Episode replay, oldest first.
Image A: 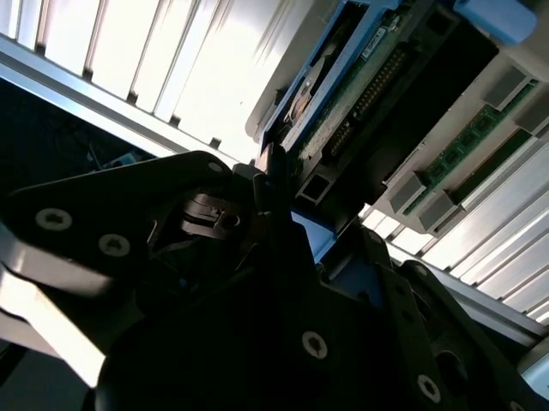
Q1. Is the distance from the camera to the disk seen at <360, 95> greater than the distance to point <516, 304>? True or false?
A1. false

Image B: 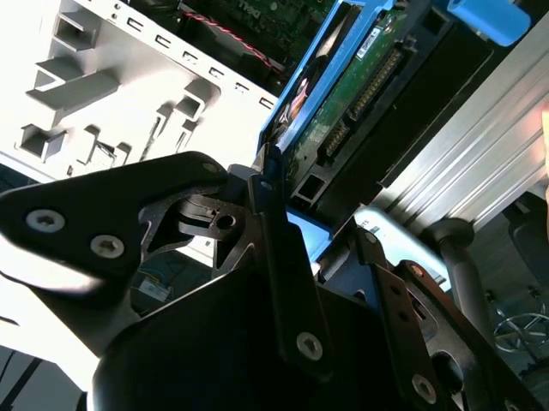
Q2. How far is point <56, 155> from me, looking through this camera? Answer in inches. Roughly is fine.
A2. around 19 inches

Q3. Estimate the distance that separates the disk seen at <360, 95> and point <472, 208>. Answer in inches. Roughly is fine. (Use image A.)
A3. around 11 inches

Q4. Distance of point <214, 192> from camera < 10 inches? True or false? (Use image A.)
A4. true

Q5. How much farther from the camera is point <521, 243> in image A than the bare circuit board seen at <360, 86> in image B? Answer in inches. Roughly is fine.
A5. 9 inches

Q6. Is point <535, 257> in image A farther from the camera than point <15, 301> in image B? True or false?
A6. true

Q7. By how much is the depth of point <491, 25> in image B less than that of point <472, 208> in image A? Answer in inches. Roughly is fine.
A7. 9 inches

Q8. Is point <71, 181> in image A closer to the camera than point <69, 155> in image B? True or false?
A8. true

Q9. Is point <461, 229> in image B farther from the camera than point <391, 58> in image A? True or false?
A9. true

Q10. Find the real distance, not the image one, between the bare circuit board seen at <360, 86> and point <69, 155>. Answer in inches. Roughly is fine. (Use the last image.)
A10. around 20 inches

